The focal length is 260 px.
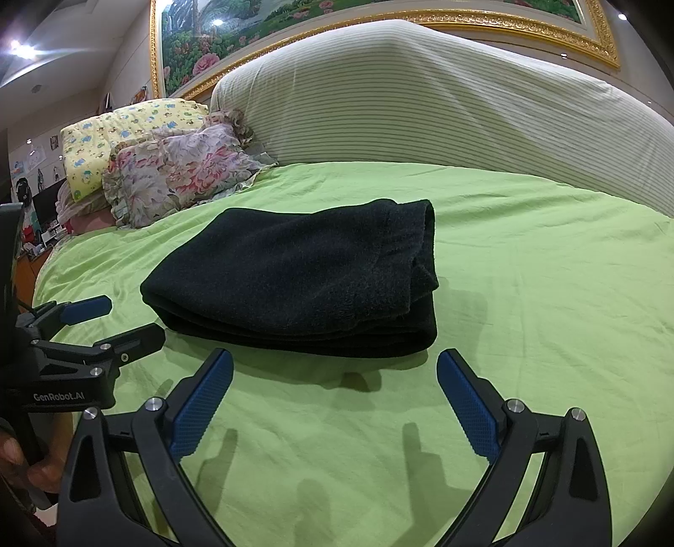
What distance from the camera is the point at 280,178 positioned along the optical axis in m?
0.527

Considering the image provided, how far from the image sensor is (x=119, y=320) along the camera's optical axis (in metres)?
0.232

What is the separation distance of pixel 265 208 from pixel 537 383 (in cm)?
43.9

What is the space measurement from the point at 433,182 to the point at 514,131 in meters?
0.204

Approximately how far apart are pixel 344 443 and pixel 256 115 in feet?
2.304

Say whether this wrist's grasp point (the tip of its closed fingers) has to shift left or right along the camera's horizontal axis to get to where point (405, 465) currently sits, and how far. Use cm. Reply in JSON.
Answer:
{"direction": "right", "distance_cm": 3.5}

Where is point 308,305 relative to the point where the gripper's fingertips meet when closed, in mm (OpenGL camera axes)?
(-15, 21, -17)

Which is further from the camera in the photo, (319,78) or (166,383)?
(319,78)

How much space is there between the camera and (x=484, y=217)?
0.291 m

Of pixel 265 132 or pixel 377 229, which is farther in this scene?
pixel 265 132

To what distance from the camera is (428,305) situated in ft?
0.491

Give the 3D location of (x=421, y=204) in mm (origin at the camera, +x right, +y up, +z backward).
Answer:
(63, 53, -174)

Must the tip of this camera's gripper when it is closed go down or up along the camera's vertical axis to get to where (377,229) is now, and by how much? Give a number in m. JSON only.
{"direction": "up", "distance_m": 0.069}

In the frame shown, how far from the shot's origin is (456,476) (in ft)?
0.295

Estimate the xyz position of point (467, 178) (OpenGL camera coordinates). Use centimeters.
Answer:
(22.1, 16.5, -36.6)

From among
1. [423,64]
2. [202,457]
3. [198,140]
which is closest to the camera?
[202,457]

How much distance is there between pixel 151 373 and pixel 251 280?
5.09 inches

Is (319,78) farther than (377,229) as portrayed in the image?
Yes

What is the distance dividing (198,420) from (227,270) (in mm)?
130

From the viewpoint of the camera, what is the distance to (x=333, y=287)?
0.148 m

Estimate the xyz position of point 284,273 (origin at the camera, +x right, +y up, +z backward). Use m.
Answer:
(-0.033, 0.003, -0.172)

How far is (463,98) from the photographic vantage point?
337 mm

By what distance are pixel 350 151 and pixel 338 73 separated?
0.176 metres

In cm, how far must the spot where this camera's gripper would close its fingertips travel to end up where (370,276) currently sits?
4.5

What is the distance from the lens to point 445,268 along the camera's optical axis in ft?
0.762

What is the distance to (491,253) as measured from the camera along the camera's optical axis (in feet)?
0.777

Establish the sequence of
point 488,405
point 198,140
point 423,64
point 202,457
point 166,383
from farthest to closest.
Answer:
1. point 198,140
2. point 423,64
3. point 166,383
4. point 202,457
5. point 488,405
